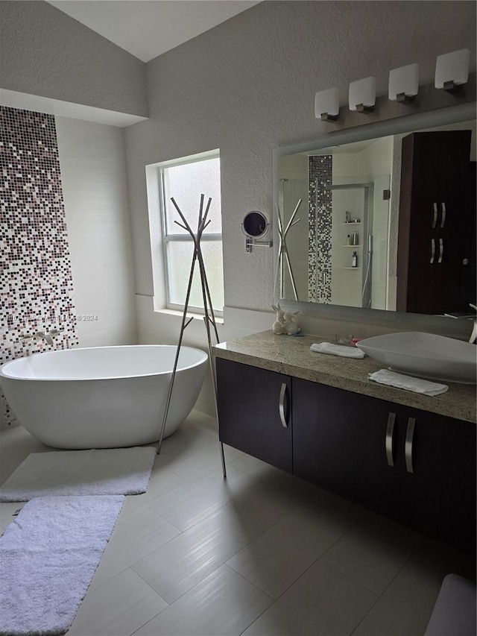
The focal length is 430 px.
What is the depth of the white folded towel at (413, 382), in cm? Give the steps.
Edge pixels: (369, 373), (444, 393)
Physical size: about 31.4 cm
Size in the image = sqrt((444 - 369)^2 + (393 - 373)^2) = 78 px
Depth = focal length * physical size / size in the image = 430 * 31.4 / 78 = 173.1 cm
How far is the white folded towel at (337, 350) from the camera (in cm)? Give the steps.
Edge pixels: (310, 346), (364, 354)
Physical size: about 28.6 cm
Size in the image = sqrt((364 - 310)^2 + (354 - 346)^2) = 55 px
Depth = focal length * physical size / size in the image = 430 * 28.6 / 55 = 223.6 cm
